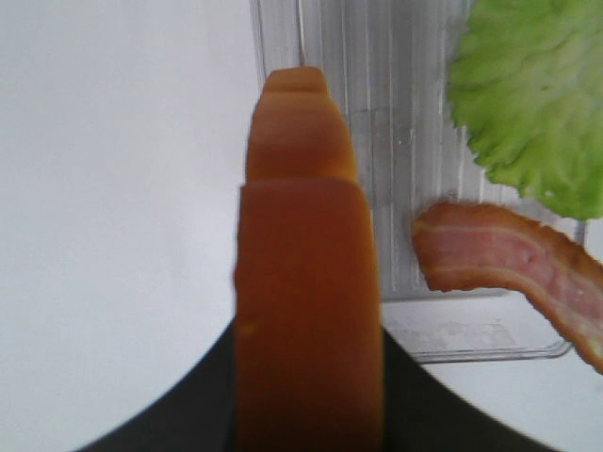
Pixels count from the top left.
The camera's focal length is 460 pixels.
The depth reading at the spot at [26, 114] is 23.9 centimetres.
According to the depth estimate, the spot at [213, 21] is 22.4 centimetres from the camera.
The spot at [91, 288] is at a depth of 26.6 centimetres.
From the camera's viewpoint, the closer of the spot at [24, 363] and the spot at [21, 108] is the spot at [21, 108].
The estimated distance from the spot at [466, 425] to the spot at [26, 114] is 25.0 centimetres.
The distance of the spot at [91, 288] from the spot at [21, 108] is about 10.3 centimetres.
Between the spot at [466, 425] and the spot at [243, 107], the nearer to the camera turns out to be the spot at [466, 425].
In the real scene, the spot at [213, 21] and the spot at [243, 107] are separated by 4.3 centimetres, point to point.
